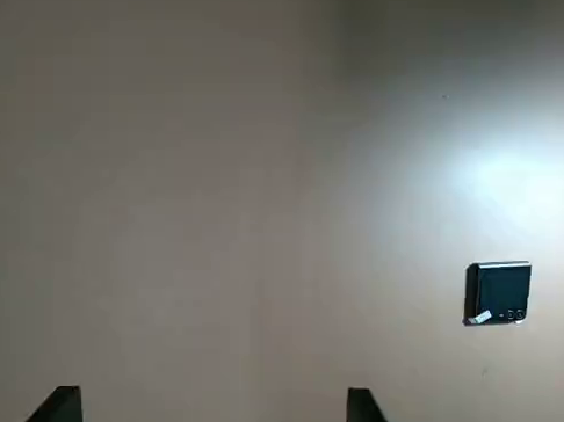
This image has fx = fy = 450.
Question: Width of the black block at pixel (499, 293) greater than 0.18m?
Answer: nope

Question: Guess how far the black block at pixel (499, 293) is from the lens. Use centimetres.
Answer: 62.9cm

